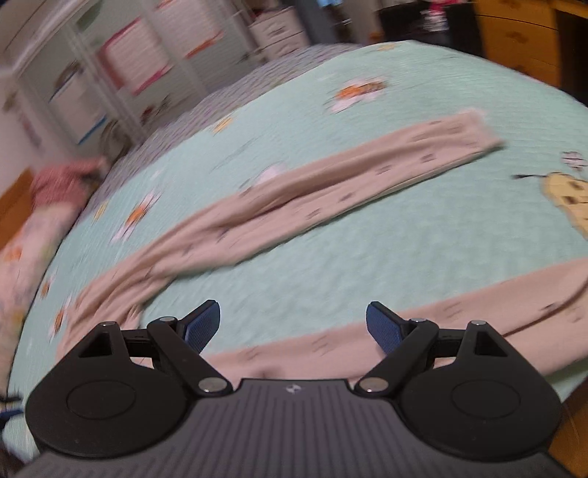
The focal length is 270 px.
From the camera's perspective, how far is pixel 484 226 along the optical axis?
197mm

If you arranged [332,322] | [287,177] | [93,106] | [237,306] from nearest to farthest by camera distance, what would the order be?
[332,322] → [237,306] → [287,177] → [93,106]

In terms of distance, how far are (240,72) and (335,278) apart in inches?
92.59

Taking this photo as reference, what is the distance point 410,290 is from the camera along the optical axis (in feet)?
0.640

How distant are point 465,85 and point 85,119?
111.24 inches

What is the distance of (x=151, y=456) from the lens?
0.033 metres

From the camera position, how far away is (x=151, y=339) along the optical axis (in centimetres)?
7.8

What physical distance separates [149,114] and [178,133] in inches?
56.78

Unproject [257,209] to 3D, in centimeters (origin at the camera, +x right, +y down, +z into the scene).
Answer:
(-4.8, -4.0, 33.0)

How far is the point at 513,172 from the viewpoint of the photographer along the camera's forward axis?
0.696 ft

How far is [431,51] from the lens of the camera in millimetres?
512

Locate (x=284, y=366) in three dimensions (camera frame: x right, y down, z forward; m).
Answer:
(-0.009, 0.089, 0.185)

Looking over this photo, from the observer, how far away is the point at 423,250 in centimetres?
21.2

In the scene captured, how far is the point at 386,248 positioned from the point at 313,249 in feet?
0.237

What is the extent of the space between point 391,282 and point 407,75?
48.8 cm

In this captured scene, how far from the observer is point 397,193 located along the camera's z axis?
269 millimetres

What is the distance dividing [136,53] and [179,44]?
15.14 inches

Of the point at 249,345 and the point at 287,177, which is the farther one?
the point at 287,177

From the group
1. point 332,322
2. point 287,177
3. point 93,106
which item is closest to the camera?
point 332,322

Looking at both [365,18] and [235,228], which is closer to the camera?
[235,228]

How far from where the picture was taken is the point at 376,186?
28.2 centimetres

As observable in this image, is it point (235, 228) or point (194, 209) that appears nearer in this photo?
point (235, 228)

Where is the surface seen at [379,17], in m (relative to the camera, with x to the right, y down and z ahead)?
(0.478, -1.305, 1.148)
